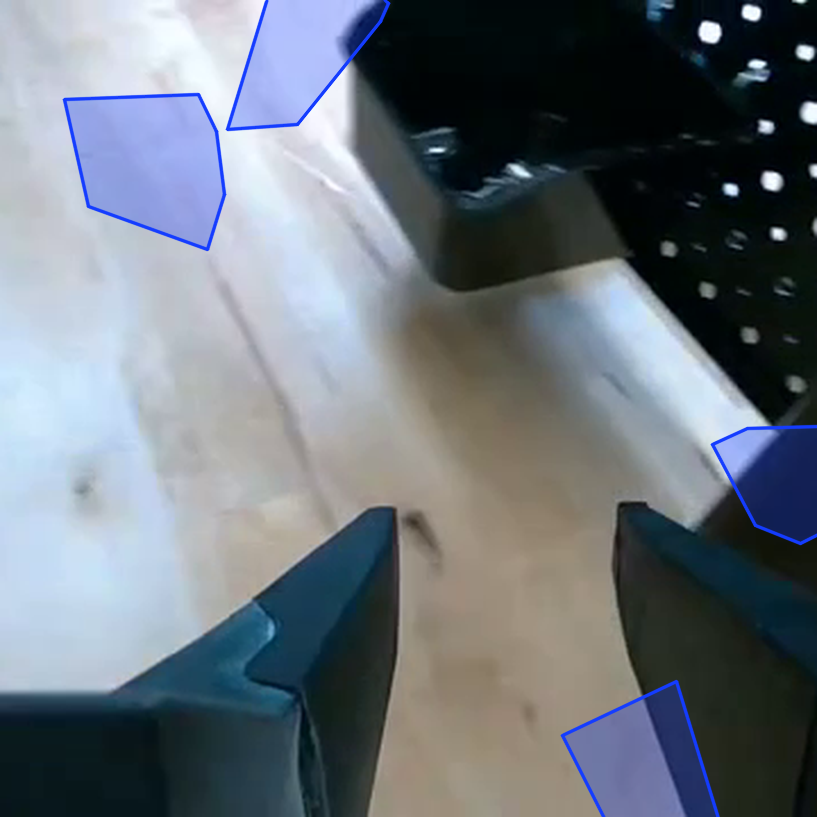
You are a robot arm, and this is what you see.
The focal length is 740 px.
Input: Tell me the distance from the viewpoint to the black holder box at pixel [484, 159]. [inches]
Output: Around 10.3 inches.
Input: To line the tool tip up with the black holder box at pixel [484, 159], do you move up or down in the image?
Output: Up.
